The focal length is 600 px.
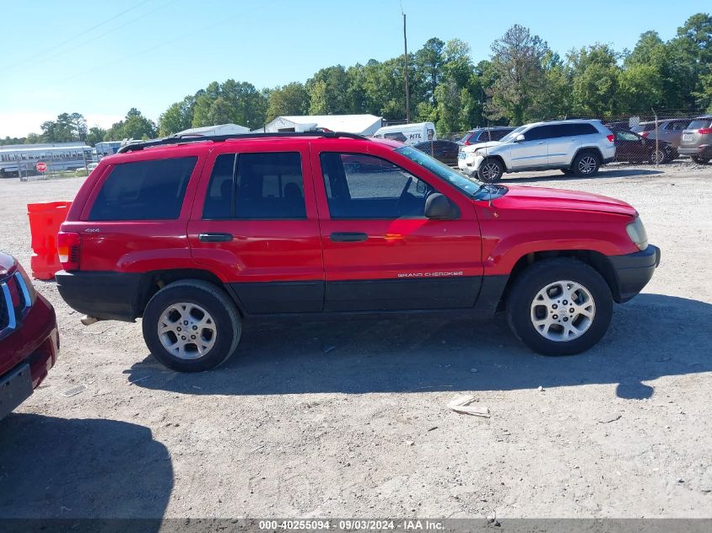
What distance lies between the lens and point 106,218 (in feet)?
16.5

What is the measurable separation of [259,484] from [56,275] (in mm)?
2830

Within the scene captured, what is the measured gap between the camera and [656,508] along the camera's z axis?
2951 millimetres

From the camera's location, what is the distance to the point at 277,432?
13.0 feet

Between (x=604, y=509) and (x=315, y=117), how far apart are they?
5073 cm

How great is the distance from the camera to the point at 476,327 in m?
5.64

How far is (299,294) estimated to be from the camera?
4.91m

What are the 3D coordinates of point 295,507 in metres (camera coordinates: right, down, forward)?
(-0.32, 1.27, 3.17)

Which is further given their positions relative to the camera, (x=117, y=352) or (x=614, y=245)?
(x=117, y=352)

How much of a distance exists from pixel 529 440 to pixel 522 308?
1371 mm

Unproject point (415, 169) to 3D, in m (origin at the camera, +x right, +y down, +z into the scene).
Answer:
(0.48, -0.79, 4.85)

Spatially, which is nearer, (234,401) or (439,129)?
(234,401)

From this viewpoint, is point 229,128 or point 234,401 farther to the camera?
point 229,128

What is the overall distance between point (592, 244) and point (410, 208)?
1461 millimetres

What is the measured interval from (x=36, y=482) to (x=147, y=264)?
1.89 metres

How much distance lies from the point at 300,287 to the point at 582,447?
2.41 metres

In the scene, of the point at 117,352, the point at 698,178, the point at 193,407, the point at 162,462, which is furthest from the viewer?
the point at 698,178

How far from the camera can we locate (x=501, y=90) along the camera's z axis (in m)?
54.4

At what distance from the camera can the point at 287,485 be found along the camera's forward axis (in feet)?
11.1

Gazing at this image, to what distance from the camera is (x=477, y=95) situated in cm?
6999

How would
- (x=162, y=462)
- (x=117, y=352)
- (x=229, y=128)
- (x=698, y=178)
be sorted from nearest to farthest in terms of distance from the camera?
1. (x=162, y=462)
2. (x=117, y=352)
3. (x=698, y=178)
4. (x=229, y=128)

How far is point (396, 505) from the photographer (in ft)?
10.2

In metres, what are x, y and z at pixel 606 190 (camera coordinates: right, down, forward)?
(6.46, -1.97, 15.50)
